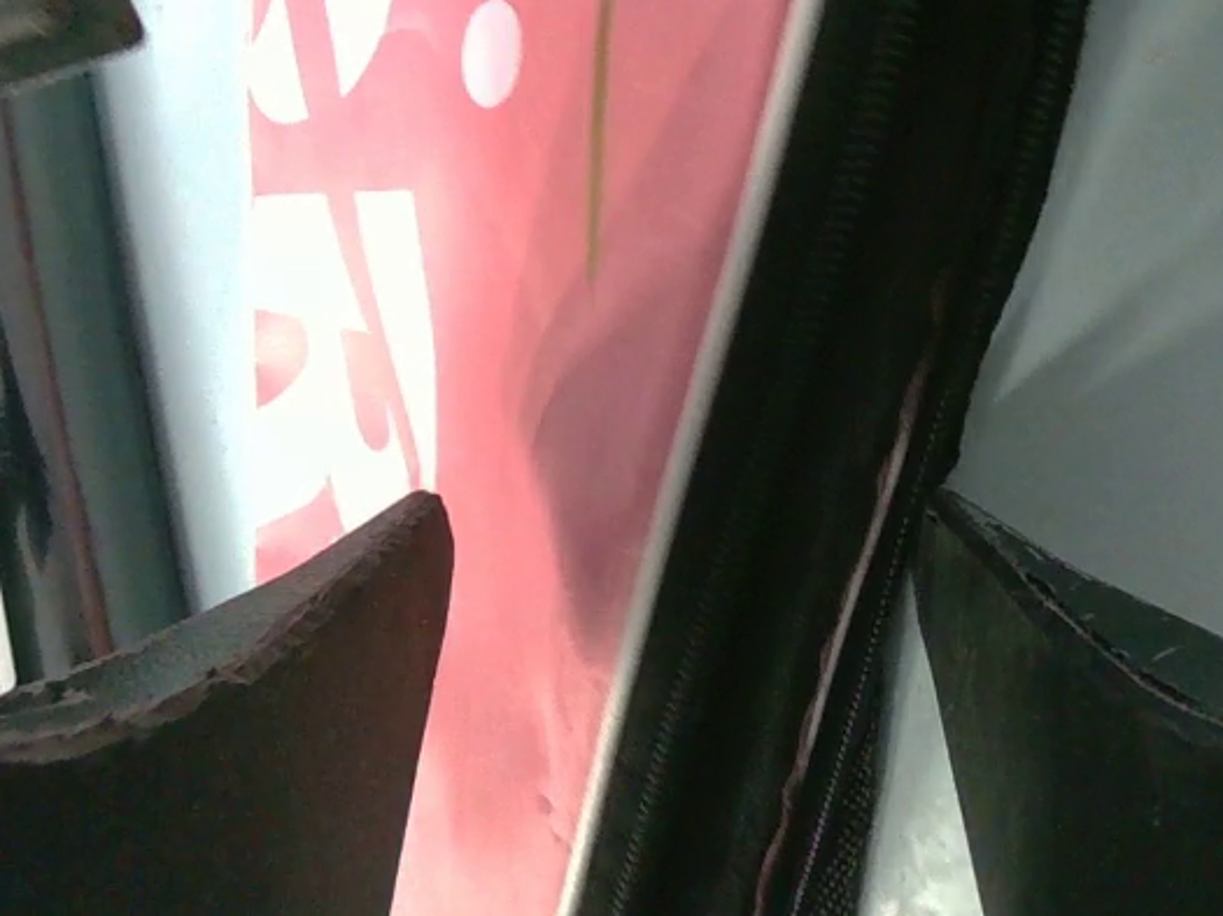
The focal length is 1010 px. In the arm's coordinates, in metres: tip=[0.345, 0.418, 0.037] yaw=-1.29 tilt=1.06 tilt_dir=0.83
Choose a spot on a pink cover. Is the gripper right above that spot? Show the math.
Pink cover: at (481, 315)
Going straight down, the gripper lands at: (679, 509)
Gap right in the picture ~ -0.032 m
Gap up in the picture ~ 0.029 m
Picture right, in the arm's axes = (cos(yaw), sin(yaw)) = (cos(-1.29), sin(-1.29)) = (0.277, -0.961)
Picture up, in the arm's axes = (-sin(yaw), cos(yaw)) = (0.961, 0.277)
Move = gap right * picture right + gap up * picture up = -0.032 * (0.277, -0.961) + 0.029 * (0.961, 0.277) = (0.019, 0.039) m
Target = tip + move = (0.345, 0.418) + (0.019, 0.039) = (0.364, 0.457) m
Distance to move = sqrt(0.019**2 + 0.039**2) = 0.043 m
Lined up (within 0.02 m)? 0.043 >= 0.02, so no
